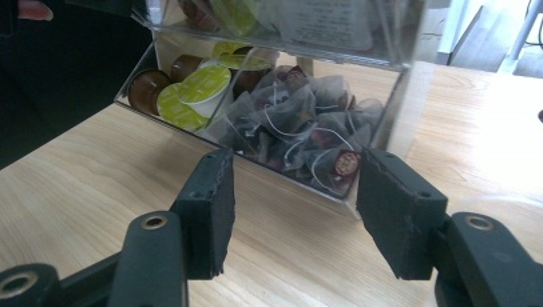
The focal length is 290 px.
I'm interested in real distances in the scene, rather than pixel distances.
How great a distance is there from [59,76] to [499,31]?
90.46 inches

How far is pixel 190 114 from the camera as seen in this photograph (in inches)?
10.46

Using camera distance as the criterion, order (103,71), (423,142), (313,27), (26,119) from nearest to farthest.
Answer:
(313,27)
(423,142)
(26,119)
(103,71)

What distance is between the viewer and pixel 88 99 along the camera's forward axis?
1088mm

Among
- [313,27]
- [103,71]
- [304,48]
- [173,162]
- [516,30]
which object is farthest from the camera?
[516,30]

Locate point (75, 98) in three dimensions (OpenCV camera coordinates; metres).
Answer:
(-0.711, -0.202, 1.050)

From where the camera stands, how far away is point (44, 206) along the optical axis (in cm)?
31.0

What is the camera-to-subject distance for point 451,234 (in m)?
0.066

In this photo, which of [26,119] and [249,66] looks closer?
[249,66]

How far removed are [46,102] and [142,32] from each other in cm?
44.2

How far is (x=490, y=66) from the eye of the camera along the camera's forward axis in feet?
4.915

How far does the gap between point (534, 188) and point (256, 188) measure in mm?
246

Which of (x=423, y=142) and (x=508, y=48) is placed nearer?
(x=423, y=142)

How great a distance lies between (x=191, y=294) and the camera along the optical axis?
22.1 centimetres

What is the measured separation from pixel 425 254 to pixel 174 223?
6.3 centimetres

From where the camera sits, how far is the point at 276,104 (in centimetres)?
24.1

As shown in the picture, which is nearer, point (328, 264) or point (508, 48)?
point (328, 264)

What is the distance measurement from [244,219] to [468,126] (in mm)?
263

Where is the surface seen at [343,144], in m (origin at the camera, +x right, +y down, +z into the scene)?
(0.051, -0.006, 0.206)

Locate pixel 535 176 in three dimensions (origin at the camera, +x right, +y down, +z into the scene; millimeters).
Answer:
(236, 21, 257)

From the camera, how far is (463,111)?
336 millimetres

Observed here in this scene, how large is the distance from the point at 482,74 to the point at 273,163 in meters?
0.344

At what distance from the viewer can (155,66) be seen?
32.5 cm
